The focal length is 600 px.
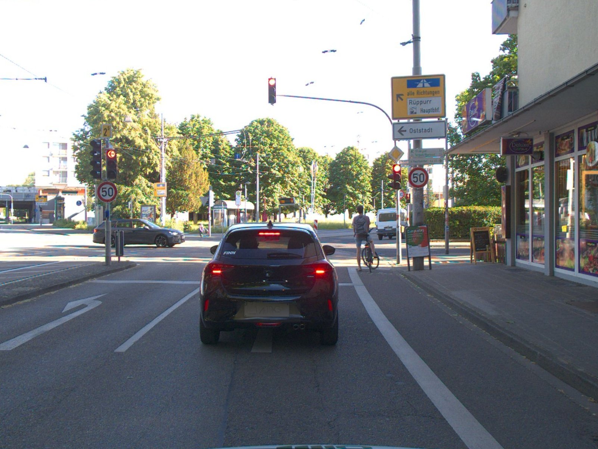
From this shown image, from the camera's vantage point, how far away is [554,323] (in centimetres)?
798

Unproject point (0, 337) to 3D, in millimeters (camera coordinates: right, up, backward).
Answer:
(-3791, -1368, -7626)

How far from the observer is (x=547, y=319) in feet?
27.3

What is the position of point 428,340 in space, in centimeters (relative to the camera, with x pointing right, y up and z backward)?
(165, -141, -771)

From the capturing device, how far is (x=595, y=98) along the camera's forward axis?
33.0ft

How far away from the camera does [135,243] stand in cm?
3048

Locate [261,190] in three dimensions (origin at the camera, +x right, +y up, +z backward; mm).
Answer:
(-4655, 4072, -75663)

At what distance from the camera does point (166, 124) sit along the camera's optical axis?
60860 millimetres

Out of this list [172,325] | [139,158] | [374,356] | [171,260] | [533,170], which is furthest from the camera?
[139,158]

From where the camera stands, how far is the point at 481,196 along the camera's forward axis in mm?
39065

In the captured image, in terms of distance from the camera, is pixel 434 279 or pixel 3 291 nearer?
pixel 3 291

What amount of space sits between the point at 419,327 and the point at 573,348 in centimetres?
229

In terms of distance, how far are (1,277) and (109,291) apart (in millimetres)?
4745

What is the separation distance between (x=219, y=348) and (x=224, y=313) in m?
0.40

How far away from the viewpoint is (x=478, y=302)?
10123mm

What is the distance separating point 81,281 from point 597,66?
11.0m

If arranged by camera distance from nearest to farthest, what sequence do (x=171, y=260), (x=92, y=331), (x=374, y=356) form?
(x=374, y=356) → (x=92, y=331) → (x=171, y=260)

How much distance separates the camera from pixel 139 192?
59037mm

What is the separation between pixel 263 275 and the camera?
6888mm

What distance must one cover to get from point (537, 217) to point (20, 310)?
39.6ft

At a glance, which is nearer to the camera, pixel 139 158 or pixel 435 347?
pixel 435 347

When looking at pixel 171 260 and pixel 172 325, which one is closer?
pixel 172 325

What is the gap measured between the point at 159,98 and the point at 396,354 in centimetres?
5638
